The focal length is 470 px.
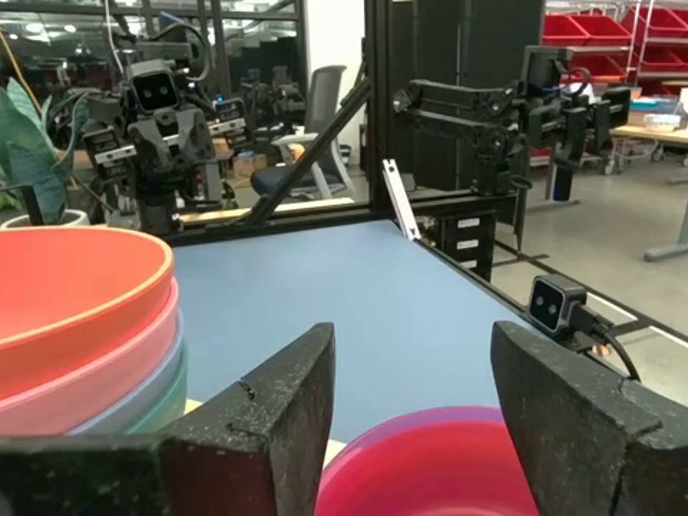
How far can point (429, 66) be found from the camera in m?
3.55

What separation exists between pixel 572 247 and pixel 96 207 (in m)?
2.93

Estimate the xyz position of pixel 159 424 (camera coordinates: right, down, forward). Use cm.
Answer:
(-7.8, 7.1, 20.0)

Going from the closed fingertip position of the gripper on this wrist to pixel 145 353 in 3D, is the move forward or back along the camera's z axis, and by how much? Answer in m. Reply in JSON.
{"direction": "forward", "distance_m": 0.075}

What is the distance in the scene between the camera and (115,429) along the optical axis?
0.18 m

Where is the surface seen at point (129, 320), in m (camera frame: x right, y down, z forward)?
(-0.078, 0.023, 0.174)

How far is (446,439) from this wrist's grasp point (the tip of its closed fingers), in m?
0.09

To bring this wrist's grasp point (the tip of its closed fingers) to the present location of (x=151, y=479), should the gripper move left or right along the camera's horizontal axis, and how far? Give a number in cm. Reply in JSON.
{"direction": "left", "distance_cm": 3.1}

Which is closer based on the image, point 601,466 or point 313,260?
point 601,466

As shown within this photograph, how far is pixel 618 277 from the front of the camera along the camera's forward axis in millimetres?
2496

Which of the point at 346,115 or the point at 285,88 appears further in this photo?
the point at 285,88

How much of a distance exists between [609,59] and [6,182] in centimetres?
449.2

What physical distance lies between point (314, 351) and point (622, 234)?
3.63 meters

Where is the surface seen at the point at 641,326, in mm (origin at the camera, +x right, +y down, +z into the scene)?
(1292, 296, 1927)

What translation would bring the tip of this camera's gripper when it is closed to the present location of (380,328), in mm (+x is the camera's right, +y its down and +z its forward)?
(22, 54, 377)

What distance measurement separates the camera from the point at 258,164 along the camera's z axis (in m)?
3.27

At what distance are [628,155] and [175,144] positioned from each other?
577.6 centimetres

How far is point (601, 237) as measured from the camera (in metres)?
3.09

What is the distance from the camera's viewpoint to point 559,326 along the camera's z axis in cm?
43.0

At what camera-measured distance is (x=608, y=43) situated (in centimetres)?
375.1

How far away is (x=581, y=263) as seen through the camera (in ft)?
8.82

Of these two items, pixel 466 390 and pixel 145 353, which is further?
pixel 466 390

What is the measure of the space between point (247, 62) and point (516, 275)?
258.4 centimetres

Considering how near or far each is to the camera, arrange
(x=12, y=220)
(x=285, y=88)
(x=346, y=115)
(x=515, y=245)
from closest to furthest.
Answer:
1. (x=12, y=220)
2. (x=346, y=115)
3. (x=285, y=88)
4. (x=515, y=245)

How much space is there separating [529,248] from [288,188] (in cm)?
252.8

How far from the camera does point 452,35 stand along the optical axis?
3405 millimetres

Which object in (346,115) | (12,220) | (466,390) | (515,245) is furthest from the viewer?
(515,245)
